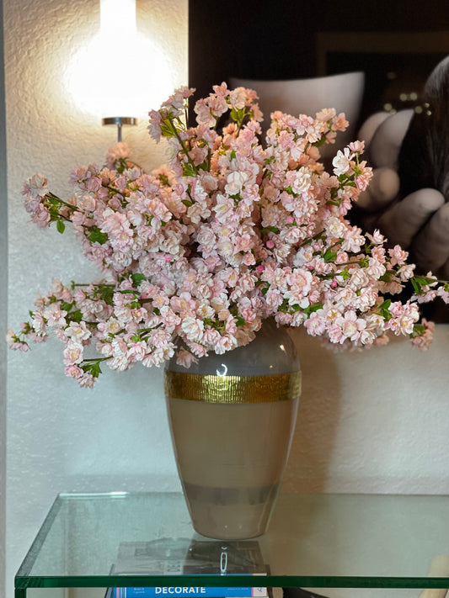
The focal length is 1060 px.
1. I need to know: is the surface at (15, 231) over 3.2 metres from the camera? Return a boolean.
false
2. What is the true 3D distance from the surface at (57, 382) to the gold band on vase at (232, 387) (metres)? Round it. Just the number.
0.4
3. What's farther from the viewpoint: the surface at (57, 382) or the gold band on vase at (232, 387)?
surface at (57, 382)
